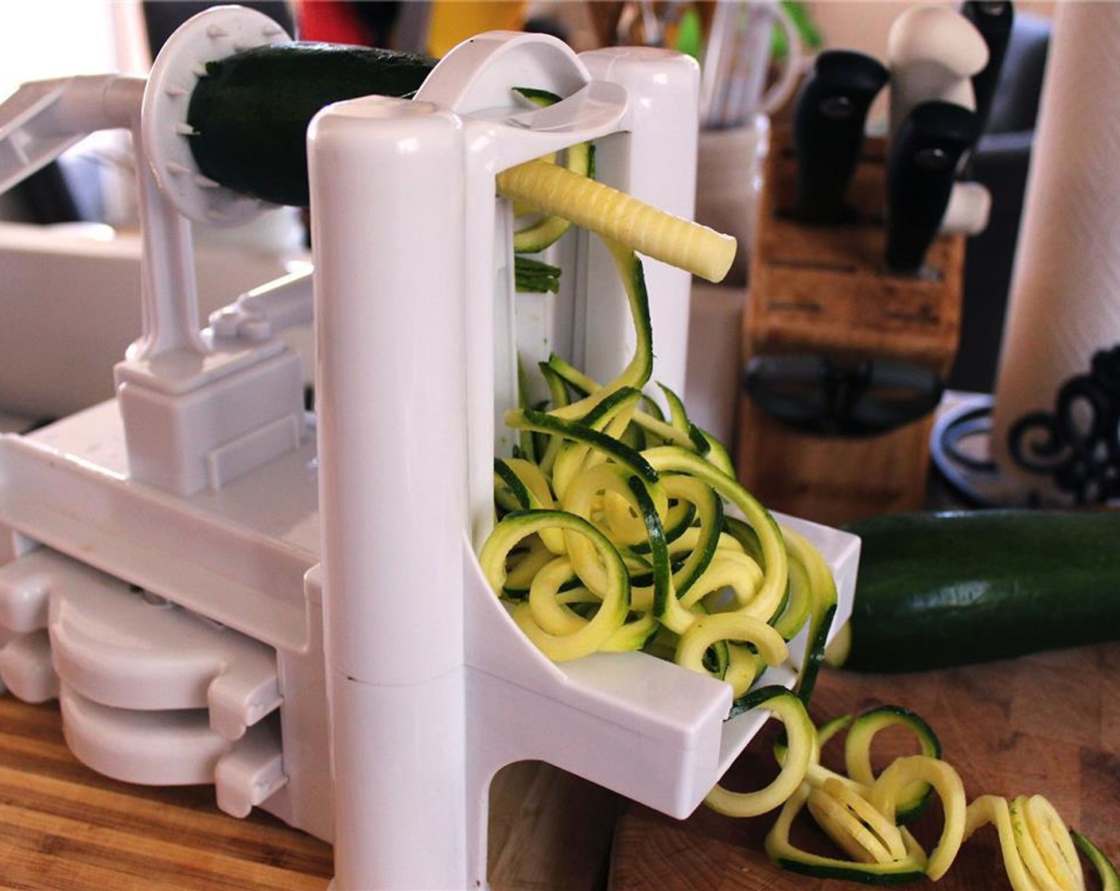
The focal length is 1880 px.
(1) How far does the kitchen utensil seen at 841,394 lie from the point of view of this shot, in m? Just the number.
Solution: 1.088
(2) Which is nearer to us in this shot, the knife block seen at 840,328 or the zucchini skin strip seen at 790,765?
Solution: zucchini skin strip
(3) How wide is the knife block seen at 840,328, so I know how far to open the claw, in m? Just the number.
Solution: 0.124
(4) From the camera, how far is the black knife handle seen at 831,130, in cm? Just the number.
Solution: 104.1
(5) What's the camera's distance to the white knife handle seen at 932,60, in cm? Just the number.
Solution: 98.4
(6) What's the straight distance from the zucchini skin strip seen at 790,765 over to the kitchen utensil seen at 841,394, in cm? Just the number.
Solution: 37.1
